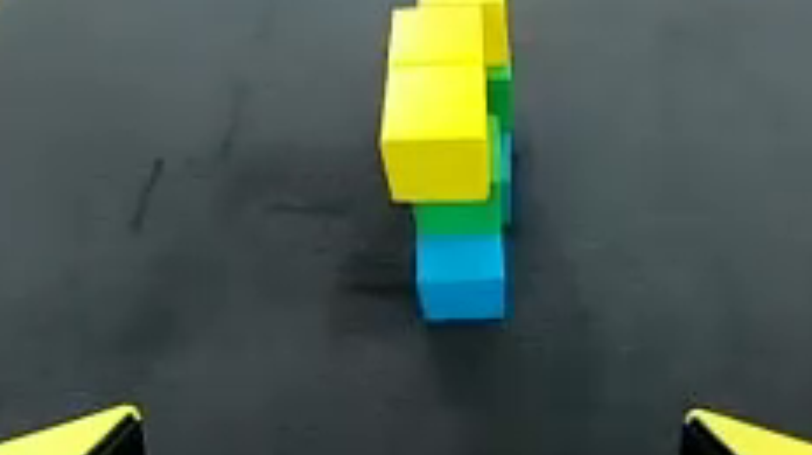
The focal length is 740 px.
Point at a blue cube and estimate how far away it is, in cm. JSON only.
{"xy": [456, 267], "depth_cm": 25.1}
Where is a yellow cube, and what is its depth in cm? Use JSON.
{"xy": [432, 103], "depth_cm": 22.1}
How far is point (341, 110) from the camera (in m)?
0.347
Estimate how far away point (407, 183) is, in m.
0.224
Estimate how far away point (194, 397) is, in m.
0.260
